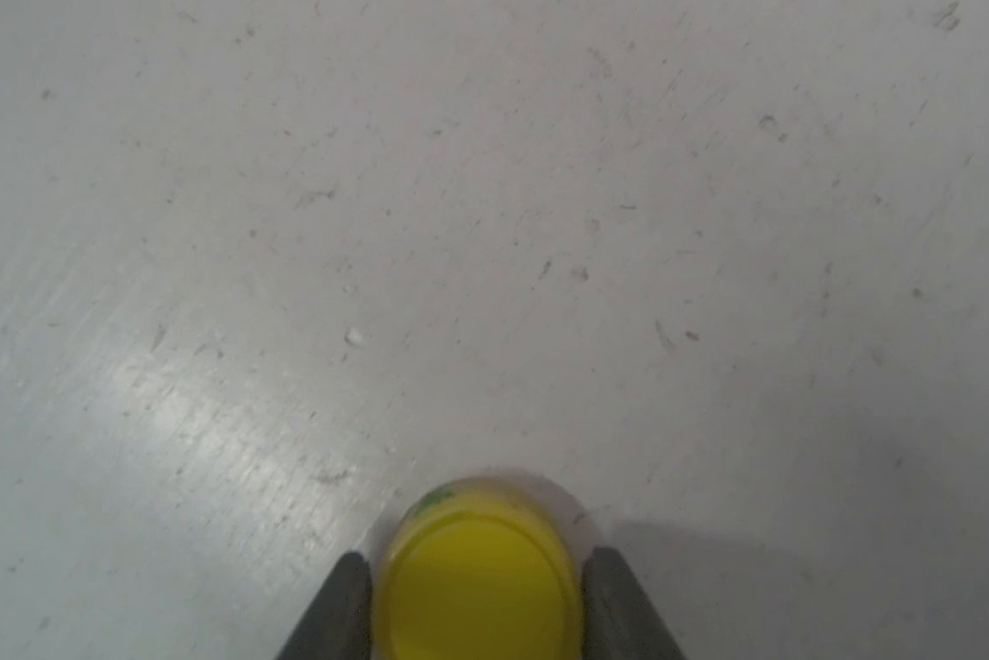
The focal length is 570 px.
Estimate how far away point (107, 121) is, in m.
0.11
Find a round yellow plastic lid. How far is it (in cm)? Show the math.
Position in the image: (476, 597)
Edges: (375, 609), (580, 609)
Size in the image = 580 - 375 = 205 px
Physical size ~ 3.0 cm
Distance from the camera = focal length * physical size / size in the image = 570 * 3.0 / 205 = 8.3 cm
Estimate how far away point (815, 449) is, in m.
0.10
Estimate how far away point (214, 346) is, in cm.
10.2
